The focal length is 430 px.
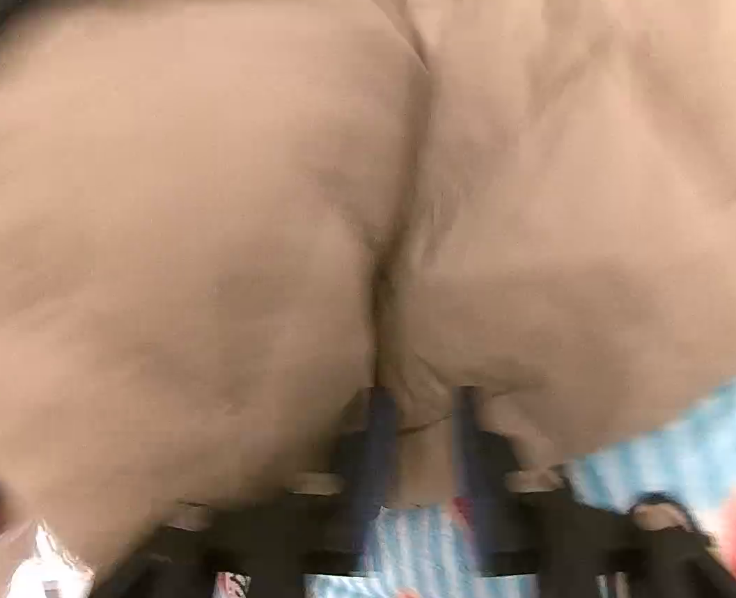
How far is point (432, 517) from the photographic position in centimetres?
17.9

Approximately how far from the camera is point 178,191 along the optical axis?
82mm

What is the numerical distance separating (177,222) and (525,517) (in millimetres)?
93

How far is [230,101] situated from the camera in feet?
0.293

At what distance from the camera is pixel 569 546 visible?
6.0cm

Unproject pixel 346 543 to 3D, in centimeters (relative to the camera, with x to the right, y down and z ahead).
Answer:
(-0.5, 4.7, 7.4)

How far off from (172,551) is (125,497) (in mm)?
15

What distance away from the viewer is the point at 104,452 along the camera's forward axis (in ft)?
0.230

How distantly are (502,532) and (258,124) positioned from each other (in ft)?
0.337

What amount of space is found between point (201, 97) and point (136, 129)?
17 millimetres

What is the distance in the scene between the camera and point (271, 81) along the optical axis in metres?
0.096

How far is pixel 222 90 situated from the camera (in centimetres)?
8.8

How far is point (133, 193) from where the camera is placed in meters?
0.075

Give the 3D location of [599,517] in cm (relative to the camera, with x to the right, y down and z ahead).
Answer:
(4.4, 4.3, 6.7)

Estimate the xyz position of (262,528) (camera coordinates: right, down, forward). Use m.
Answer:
(-0.022, 0.045, 0.075)

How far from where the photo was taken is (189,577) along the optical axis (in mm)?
63
